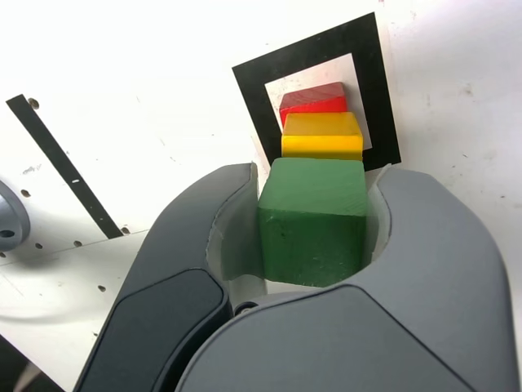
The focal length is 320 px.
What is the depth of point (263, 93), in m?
0.230
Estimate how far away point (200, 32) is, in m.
0.215
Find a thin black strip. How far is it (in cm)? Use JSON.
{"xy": [19, 105], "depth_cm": 26.2}
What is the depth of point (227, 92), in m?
0.233
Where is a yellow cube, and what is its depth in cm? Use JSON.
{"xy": [312, 135], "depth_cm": 15.1}
